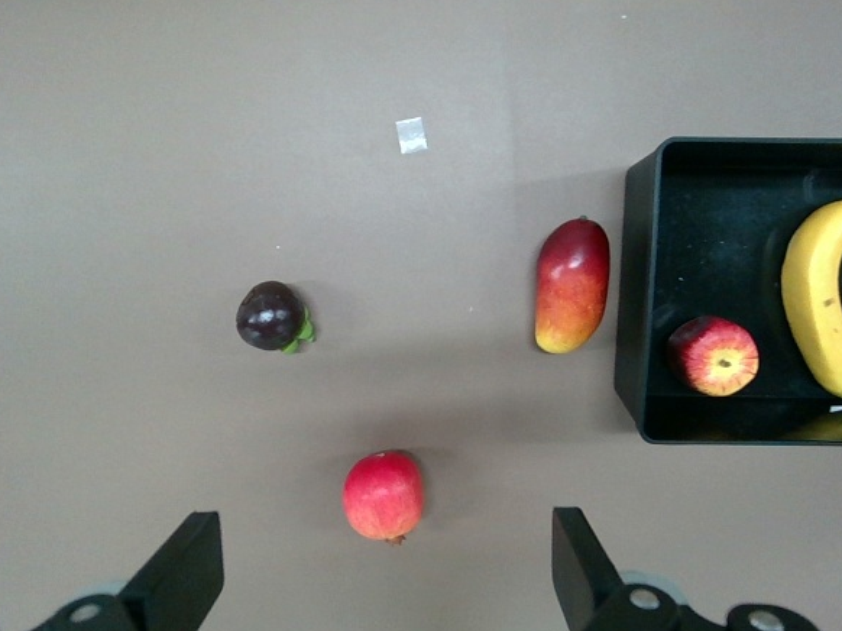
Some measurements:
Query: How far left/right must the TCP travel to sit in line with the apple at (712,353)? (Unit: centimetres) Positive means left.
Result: -25.0
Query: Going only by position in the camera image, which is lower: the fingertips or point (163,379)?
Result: the fingertips
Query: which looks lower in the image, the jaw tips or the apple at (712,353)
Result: the jaw tips
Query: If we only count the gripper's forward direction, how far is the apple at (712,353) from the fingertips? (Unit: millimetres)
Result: 305
